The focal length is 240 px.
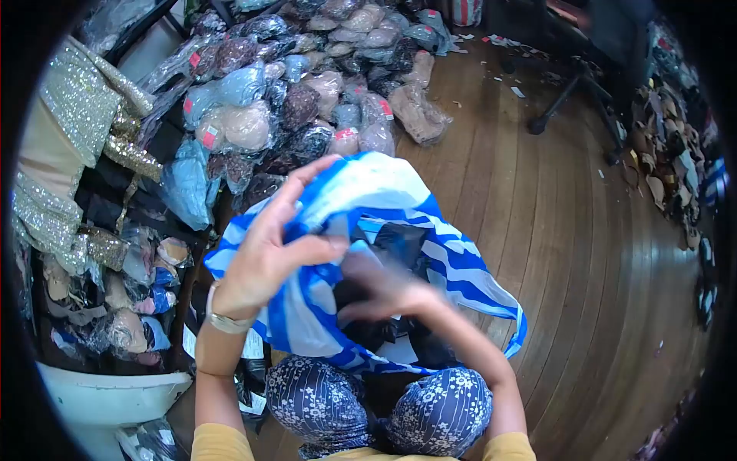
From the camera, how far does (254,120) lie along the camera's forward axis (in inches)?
17.39

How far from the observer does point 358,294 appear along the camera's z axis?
0.324m

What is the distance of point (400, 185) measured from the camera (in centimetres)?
16.9

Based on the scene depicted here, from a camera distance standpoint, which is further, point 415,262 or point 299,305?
point 415,262

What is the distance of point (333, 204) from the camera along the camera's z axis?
0.152 meters

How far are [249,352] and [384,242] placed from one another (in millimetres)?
535

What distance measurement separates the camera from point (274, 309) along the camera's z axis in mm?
171

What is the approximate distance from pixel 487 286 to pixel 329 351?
1.163 feet

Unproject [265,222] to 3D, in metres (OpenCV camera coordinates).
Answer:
(-0.075, -0.006, 0.154)

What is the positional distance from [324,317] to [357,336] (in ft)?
0.842

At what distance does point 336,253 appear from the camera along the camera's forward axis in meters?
0.158

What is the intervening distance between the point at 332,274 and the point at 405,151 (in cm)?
65.3

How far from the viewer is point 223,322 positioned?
169 mm

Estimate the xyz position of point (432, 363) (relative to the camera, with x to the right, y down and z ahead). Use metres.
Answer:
(0.144, 0.320, 0.493)

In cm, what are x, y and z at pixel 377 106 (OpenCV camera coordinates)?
(1.5, -40.6, 69.6)

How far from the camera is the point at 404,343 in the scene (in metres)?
0.510

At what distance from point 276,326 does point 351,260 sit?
158 mm

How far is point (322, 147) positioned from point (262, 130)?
7.55 inches

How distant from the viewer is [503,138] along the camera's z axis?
0.695 metres

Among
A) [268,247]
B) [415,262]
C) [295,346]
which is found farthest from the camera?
[415,262]

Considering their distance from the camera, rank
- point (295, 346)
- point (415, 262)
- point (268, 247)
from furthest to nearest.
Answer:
point (415, 262) → point (295, 346) → point (268, 247)
